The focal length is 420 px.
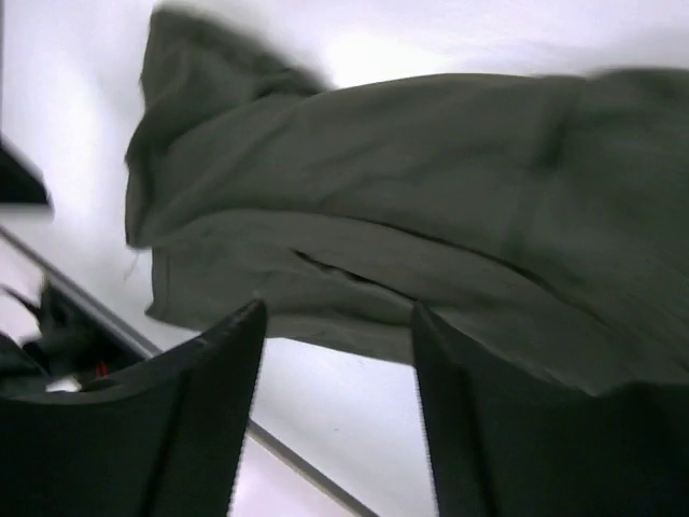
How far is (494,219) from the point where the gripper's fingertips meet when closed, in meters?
0.155

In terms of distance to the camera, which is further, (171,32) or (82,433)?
(171,32)

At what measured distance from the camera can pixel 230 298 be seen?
1.290 ft

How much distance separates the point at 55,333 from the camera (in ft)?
1.561

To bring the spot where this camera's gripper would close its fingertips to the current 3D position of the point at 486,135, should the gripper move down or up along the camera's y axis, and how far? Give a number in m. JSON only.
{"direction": "up", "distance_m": 0.091}

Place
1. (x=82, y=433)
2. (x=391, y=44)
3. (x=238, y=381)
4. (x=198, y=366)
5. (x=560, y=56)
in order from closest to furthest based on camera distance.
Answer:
1. (x=82, y=433)
2. (x=198, y=366)
3. (x=238, y=381)
4. (x=560, y=56)
5. (x=391, y=44)

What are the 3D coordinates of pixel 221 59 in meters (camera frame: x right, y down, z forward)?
(-0.107, -0.157, 0.338)

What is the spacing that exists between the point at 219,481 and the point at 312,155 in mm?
244

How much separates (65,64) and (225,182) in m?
0.265

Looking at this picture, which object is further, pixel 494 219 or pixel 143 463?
pixel 494 219

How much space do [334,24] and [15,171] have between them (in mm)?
249

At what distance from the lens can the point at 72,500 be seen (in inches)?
2.12

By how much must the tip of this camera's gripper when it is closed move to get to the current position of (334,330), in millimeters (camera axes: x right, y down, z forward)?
(-11, 42, 199)

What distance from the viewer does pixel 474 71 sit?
26.9cm

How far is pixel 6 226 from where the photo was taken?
564mm

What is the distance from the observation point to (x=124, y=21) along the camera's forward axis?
0.401 meters

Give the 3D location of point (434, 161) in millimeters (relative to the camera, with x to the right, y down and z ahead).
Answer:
(51, -60, 271)

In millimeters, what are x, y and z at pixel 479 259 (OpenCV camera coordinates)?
(82, 2, 277)

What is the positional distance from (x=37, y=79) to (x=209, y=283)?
32.9 cm

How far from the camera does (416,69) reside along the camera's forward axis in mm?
285

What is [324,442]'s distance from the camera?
38.5 cm

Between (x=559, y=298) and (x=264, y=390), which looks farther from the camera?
(x=264, y=390)

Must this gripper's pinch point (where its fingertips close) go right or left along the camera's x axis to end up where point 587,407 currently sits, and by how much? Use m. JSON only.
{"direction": "right", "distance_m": 0.029}

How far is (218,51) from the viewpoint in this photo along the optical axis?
0.340 metres

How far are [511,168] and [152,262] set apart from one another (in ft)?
1.189

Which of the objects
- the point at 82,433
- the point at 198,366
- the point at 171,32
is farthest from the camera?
the point at 171,32

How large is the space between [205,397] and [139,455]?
27 mm
